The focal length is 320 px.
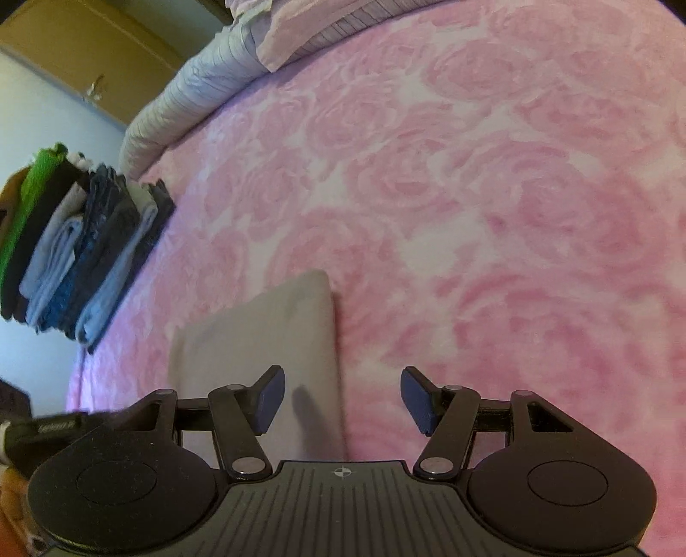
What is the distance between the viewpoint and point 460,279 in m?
0.191

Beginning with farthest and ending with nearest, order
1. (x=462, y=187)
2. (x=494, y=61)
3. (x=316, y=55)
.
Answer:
(x=316, y=55)
(x=494, y=61)
(x=462, y=187)

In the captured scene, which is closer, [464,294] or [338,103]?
[464,294]

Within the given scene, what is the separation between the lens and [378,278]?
0.227 metres

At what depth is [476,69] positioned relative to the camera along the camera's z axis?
0.264 meters

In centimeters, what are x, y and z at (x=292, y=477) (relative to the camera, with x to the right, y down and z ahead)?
(-0.8, 3.7, 5.1)

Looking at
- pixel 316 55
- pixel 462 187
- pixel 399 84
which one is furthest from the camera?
pixel 316 55

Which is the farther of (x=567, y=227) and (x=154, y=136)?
(x=154, y=136)

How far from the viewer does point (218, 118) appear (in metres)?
0.614

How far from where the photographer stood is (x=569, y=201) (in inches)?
6.54

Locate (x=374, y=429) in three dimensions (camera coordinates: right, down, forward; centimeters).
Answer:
(2.3, 8.7, 17.1)

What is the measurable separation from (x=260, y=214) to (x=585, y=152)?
0.327m

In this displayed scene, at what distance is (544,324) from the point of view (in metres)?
0.147

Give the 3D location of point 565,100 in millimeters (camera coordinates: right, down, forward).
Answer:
(203, -161, 192)

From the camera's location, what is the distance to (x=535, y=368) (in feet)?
0.460

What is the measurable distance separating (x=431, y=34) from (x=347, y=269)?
14.61 inches

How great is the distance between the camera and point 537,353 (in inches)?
5.63

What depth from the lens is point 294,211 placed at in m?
0.316

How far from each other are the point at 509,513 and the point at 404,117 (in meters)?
0.329

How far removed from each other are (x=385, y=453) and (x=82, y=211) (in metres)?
0.519

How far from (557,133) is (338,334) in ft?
0.778

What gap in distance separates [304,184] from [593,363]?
0.304 metres
